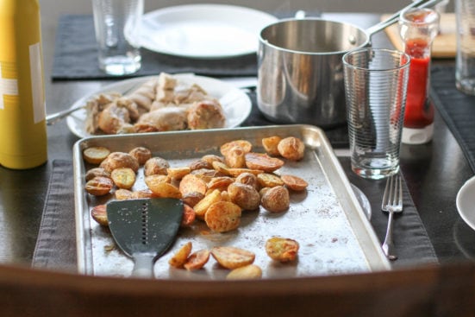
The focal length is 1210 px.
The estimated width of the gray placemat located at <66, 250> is 1.4 ft.
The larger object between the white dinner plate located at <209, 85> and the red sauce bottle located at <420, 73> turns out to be the white dinner plate.
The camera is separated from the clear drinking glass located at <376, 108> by 4.8 ft.
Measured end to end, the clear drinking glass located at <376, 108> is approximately 0.5 ft.
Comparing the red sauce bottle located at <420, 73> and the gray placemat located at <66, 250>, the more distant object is the red sauce bottle.
